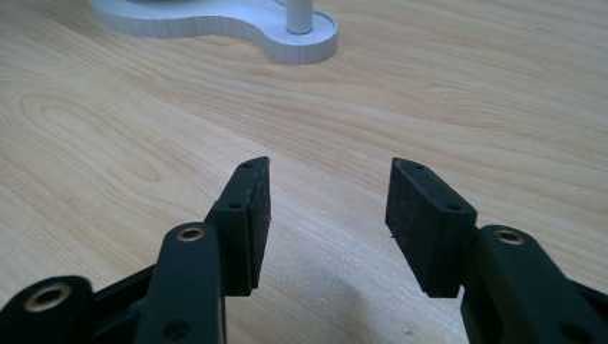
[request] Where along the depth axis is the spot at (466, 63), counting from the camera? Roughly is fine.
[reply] Approximately 23 cm
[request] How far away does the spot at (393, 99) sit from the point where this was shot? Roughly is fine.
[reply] Approximately 20 cm
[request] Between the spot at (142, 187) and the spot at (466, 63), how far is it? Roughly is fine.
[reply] Approximately 23 cm
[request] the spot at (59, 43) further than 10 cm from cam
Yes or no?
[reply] Yes
